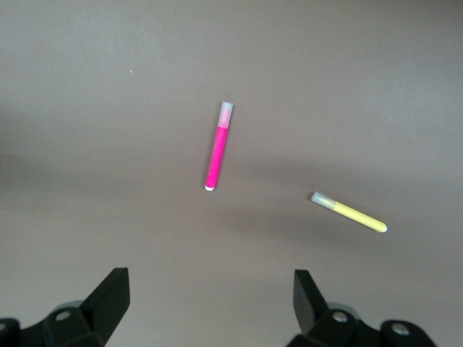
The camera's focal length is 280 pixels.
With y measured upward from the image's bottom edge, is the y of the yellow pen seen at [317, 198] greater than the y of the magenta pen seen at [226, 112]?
No
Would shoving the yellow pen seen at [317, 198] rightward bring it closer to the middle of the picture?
No
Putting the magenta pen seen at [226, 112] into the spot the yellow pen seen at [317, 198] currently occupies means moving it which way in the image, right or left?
Right
